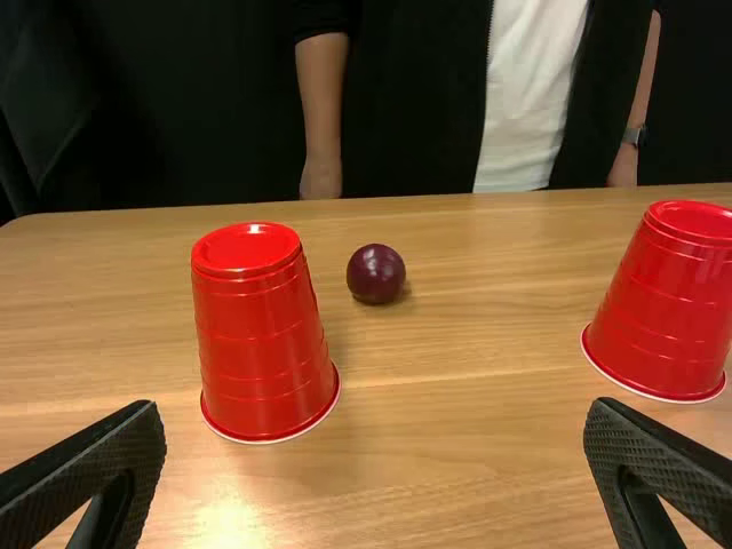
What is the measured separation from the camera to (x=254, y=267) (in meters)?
0.234

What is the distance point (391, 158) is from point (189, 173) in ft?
0.953

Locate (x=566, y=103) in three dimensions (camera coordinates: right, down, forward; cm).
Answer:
(28.4, -24.4, 64.2)

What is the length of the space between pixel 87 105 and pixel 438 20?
18.31 inches

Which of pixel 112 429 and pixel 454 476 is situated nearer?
pixel 112 429

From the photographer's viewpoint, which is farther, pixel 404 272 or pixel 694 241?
pixel 404 272

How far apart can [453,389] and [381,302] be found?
11.1 cm

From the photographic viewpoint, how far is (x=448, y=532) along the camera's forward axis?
0.224m

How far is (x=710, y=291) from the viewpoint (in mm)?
264

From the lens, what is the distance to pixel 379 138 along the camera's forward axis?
0.631 metres

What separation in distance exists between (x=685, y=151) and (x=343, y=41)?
547mm

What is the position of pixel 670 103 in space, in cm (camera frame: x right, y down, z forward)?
(44.4, -25.0, 65.3)

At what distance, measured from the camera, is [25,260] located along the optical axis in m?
0.476

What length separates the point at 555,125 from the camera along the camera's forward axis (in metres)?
0.651

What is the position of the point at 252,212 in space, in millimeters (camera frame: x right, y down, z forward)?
(-153, -79, 583)

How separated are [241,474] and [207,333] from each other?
0.272 ft

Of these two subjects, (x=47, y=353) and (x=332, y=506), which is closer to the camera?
(x=332, y=506)

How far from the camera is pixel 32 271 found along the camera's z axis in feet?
1.491

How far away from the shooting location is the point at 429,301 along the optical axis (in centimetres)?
40.3

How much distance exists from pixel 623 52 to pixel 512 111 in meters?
0.167

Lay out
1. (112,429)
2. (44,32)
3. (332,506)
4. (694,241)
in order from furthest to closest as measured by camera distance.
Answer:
(44,32)
(694,241)
(332,506)
(112,429)

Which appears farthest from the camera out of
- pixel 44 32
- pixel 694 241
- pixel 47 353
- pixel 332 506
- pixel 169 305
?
pixel 44 32

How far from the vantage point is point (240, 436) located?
274 mm
